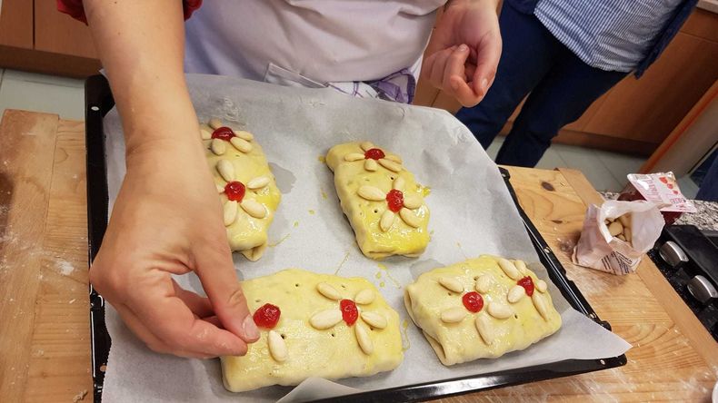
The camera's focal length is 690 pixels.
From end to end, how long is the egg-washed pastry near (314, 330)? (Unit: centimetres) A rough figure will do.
Best guess, 13 cm.

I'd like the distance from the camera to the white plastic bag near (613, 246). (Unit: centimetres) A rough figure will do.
64 cm, roughly.

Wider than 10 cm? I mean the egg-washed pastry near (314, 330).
No

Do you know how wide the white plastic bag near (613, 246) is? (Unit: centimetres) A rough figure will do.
Looks like 10 cm.

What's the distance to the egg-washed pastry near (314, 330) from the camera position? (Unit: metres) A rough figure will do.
0.50 m from the camera.

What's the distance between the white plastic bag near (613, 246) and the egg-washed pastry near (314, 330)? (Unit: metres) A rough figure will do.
I get 0.30 m.

